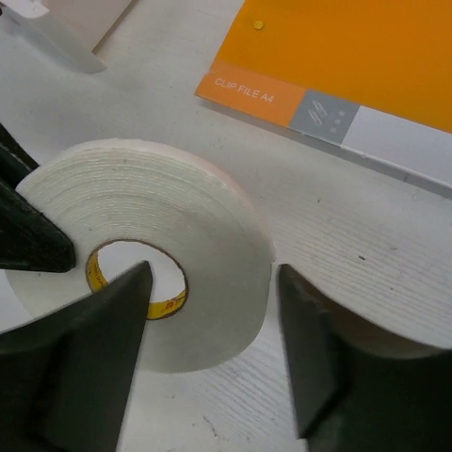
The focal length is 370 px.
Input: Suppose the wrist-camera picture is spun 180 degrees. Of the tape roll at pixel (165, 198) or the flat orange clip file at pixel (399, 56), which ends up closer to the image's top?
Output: the tape roll
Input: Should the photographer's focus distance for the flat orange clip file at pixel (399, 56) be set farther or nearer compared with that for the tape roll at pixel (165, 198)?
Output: farther
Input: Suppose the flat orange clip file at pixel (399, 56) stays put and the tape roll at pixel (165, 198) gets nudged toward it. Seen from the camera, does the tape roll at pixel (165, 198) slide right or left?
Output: right
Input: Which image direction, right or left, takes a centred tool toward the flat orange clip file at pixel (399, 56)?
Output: right
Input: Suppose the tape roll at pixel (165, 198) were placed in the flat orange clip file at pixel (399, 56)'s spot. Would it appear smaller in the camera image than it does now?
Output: yes
